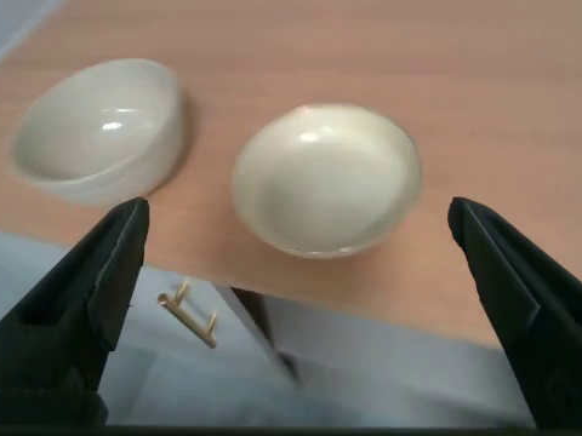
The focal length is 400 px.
From where the picture was taken, the surface at (311,109) is about 13.5 in away.
The surface at (311,109) lies at a distance from the surface at (189,224) of about 5.6 in.
The direct distance between the surface at (400,84) and the surface at (183,400) works out to 37.0 in.
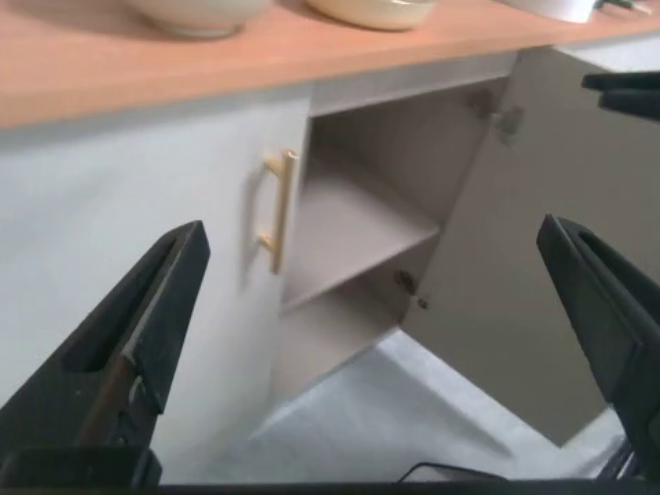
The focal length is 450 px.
From where the picture was taken, the surface at (81,112) is about 10.0 in away.
The surface at (319,422) lies at a distance from the surface at (109,116) of about 32.6 in.
The direct distance between the surface at (81,112) and the surface at (307,88) works out to 7.0 in.
